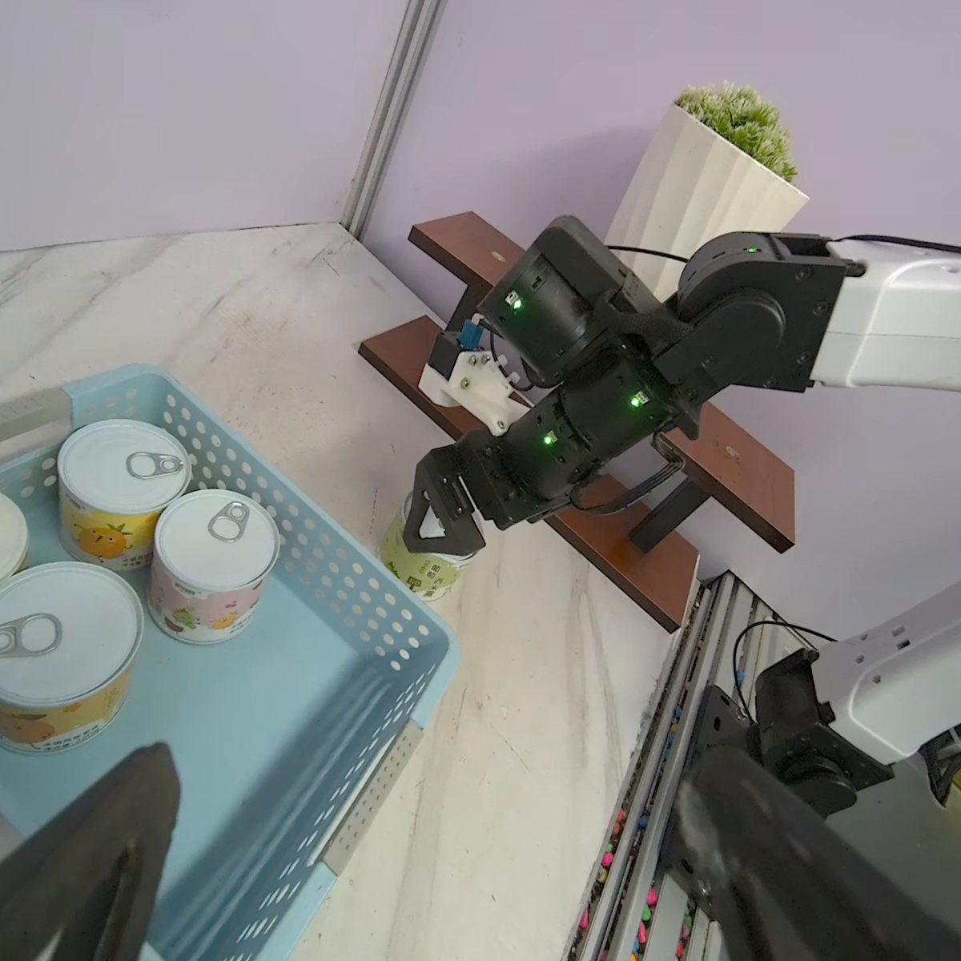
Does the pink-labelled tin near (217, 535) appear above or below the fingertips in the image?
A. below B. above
B

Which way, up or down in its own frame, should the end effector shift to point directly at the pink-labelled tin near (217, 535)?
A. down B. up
A

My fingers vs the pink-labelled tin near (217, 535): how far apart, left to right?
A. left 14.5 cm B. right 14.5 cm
A

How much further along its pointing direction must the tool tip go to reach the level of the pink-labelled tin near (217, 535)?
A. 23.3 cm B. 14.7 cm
A

